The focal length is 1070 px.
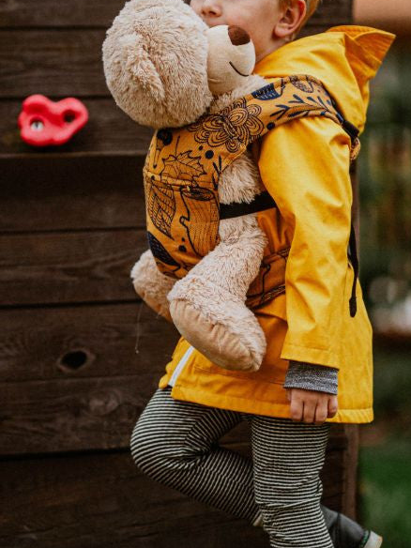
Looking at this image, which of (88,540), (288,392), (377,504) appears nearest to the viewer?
(288,392)

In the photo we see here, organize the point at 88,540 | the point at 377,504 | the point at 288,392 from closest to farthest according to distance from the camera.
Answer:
1. the point at 288,392
2. the point at 88,540
3. the point at 377,504

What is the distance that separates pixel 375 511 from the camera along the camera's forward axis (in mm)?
5214

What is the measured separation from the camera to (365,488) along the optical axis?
5493mm

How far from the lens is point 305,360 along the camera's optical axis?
7.16 ft

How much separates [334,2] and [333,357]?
128 cm

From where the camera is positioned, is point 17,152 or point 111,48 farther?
point 17,152

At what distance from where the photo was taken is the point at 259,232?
233cm

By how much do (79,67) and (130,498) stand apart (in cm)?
122

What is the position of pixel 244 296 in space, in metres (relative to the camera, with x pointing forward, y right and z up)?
(2.27, 0.08, -0.05)

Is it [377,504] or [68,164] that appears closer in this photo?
[68,164]

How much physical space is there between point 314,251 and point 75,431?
1053mm

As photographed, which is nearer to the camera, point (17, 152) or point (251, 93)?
point (251, 93)

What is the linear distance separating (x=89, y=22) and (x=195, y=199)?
95 cm

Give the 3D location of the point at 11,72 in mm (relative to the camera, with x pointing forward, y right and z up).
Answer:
(3033, -545, 566)

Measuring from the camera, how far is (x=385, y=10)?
1314 cm

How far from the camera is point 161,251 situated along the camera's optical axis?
2.46 m

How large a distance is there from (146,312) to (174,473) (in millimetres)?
608

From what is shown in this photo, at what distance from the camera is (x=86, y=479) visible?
2943mm

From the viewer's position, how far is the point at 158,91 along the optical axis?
2.23 m

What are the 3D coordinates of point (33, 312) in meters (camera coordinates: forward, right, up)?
(2.97, -0.48, -0.11)

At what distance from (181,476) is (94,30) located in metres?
1.31

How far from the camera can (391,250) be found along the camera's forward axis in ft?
27.0
